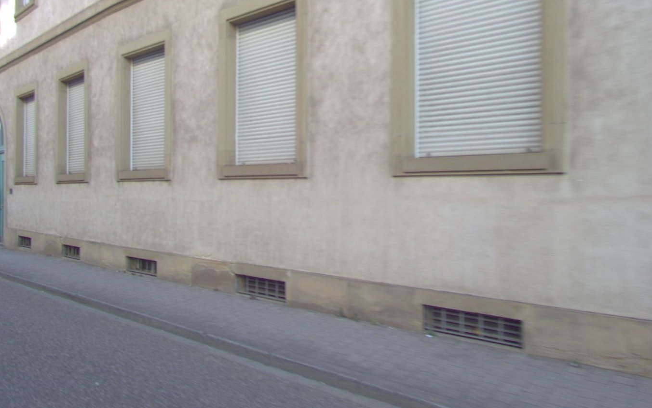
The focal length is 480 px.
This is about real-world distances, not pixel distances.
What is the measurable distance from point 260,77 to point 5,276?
6.15 m

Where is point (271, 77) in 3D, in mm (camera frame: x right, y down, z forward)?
(-731, -1669, 6458)

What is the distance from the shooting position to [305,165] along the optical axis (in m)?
5.90

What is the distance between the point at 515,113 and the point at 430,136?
0.87 m

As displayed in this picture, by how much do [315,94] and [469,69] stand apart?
6.14 ft

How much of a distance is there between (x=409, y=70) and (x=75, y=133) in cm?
816

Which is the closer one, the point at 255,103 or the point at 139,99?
the point at 255,103

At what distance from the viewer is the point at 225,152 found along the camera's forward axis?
6.82 m

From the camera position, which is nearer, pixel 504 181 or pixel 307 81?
pixel 504 181

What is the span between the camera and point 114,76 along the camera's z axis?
877 cm

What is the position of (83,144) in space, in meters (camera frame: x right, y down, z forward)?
(-4.97, -1.19, 9.73)

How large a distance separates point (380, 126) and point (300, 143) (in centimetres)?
115

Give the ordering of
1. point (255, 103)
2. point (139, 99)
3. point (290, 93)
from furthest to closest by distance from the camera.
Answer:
point (139, 99)
point (255, 103)
point (290, 93)

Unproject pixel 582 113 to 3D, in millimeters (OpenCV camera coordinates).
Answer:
(2168, -748, 4071)

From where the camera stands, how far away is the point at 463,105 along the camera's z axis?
484 cm

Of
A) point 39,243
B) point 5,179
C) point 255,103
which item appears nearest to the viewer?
point 255,103

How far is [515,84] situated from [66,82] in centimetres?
978

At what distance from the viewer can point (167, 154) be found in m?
7.69

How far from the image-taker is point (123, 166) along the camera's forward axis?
8.63 metres

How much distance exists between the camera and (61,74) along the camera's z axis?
1024cm

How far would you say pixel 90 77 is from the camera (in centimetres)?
930

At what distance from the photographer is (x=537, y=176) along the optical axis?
170 inches
